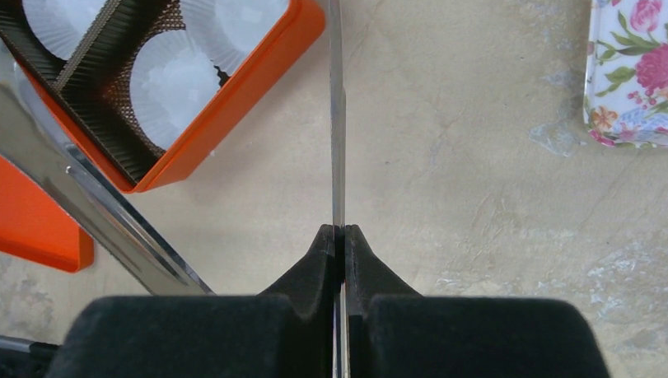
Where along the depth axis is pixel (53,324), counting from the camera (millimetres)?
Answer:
420 mm
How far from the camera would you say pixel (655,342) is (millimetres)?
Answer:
254 mm
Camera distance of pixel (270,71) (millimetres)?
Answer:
259 mm
